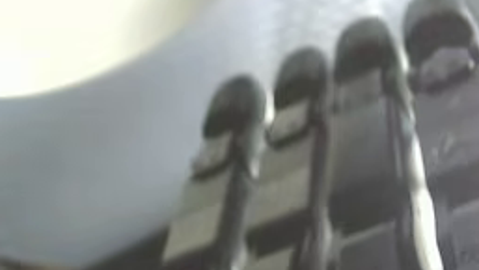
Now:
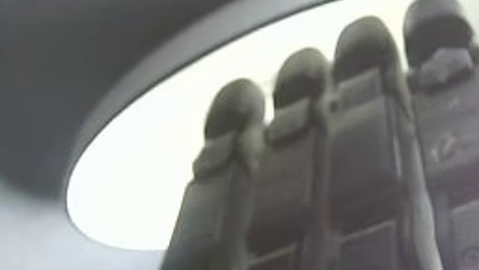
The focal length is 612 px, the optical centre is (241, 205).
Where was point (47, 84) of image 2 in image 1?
out of view
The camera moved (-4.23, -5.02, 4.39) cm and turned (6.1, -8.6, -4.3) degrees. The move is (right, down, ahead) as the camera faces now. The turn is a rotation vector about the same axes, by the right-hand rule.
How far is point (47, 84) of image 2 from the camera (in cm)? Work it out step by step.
In image 1: out of view, so can't triangulate
Depth by eye: about 20.3 cm
